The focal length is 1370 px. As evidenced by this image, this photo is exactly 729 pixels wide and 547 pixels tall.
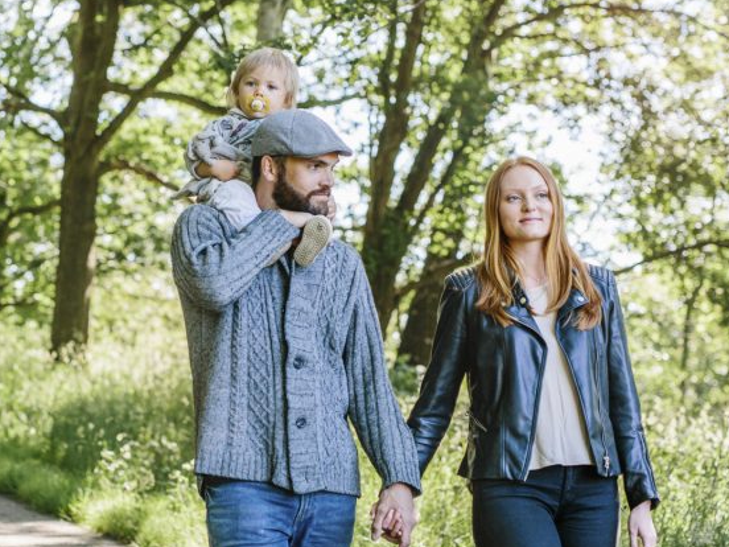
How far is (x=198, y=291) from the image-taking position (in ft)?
11.6

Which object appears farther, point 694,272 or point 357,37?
point 694,272

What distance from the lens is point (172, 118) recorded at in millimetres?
26792

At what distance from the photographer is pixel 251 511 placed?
3.52m

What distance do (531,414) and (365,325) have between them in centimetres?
74

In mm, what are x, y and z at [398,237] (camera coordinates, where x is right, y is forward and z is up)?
(417, 17055, 451)

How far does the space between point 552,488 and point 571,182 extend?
1754 centimetres

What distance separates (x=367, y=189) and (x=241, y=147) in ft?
46.7

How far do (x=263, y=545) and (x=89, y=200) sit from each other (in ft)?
58.6

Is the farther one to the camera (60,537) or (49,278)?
(49,278)

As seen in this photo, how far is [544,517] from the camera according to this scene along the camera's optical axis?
14.0 ft

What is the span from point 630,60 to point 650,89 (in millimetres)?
834

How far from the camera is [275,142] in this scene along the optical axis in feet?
12.0

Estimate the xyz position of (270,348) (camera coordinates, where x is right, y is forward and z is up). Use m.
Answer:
(-0.25, 3.66, -0.20)

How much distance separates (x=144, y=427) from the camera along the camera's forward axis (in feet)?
39.7

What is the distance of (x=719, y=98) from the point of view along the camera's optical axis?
64.1ft

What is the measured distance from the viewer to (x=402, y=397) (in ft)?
44.3

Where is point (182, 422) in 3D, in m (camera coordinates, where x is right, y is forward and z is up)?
(-1.63, 12.32, -1.33)

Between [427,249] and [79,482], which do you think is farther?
[427,249]

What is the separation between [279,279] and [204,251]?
25 centimetres

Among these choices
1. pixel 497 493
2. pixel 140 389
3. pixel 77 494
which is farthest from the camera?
pixel 140 389

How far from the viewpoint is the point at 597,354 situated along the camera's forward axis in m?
4.45

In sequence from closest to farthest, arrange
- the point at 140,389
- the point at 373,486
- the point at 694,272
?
the point at 373,486 → the point at 140,389 → the point at 694,272
